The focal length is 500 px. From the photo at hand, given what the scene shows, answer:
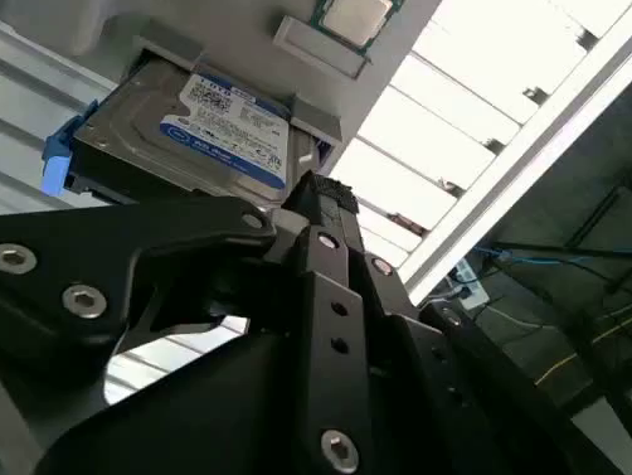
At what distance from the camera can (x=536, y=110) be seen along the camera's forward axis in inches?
12.96

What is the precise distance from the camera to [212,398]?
7.1cm

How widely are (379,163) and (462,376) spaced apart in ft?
0.88

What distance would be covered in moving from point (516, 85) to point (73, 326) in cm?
32.0

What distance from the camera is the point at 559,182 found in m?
1.28

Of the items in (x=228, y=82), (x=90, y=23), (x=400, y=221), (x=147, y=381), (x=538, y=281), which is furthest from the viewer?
(x=538, y=281)

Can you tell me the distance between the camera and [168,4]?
0.913ft

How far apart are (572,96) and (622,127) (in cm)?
106.2

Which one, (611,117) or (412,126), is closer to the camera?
(412,126)

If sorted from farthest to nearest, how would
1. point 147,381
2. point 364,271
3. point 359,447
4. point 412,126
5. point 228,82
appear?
point 147,381, point 412,126, point 228,82, point 364,271, point 359,447

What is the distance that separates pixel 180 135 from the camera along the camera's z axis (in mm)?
206

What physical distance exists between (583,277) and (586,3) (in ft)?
4.26

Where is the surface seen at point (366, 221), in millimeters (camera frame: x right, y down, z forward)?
(37, -12, 373)

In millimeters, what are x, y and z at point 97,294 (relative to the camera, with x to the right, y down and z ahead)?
(-33, 9, 73)

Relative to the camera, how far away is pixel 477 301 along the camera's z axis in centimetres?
147.0

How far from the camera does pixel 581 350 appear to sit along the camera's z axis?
1427 millimetres

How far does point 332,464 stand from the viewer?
6.2 centimetres

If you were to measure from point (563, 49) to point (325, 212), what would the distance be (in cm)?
24.7

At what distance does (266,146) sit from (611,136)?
123.4 cm

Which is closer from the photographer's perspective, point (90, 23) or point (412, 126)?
point (90, 23)

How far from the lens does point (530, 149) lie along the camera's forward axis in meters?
0.34

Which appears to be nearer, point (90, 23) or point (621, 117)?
point (90, 23)

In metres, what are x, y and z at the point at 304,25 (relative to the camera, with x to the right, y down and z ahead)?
(-0.007, -0.120, 0.281)
